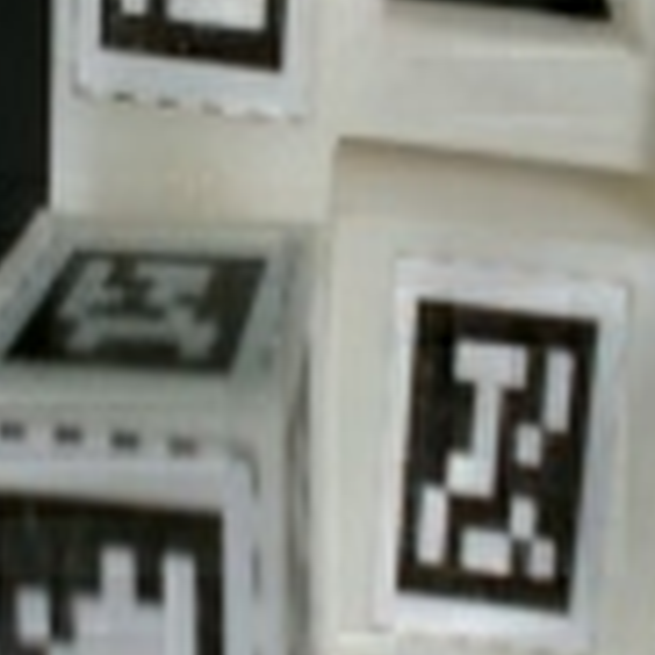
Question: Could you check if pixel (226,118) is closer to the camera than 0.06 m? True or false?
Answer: False

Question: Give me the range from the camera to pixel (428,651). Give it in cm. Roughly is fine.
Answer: 14 cm

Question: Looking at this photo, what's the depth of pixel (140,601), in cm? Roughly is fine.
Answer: 9 cm

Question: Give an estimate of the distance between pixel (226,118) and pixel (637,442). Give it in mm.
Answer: 52 mm

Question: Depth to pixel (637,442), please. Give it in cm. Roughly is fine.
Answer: 14 cm

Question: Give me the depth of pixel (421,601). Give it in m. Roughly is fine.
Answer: 0.14 m

